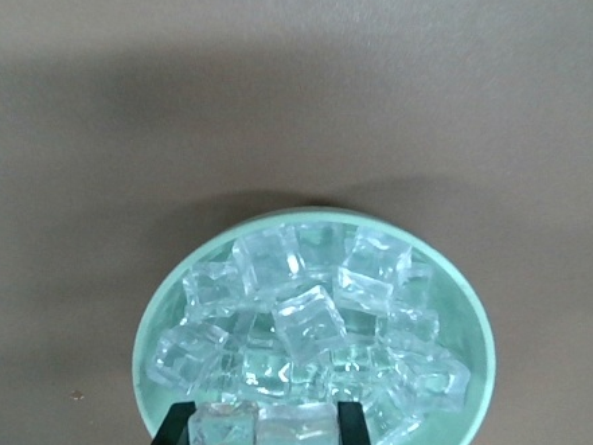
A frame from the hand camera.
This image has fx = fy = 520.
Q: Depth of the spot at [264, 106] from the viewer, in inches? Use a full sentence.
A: The spot at [264, 106] sits 8.3 in from the camera.
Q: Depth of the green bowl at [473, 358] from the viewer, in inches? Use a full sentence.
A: The green bowl at [473, 358] sits 7.5 in from the camera.
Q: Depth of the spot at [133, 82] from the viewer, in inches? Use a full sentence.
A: The spot at [133, 82] sits 8.3 in from the camera.
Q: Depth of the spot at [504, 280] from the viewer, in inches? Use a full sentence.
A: The spot at [504, 280] sits 9.3 in from the camera.
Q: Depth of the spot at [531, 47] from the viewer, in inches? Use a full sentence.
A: The spot at [531, 47] sits 8.0 in from the camera.
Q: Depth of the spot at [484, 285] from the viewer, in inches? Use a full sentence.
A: The spot at [484, 285] sits 9.3 in from the camera.
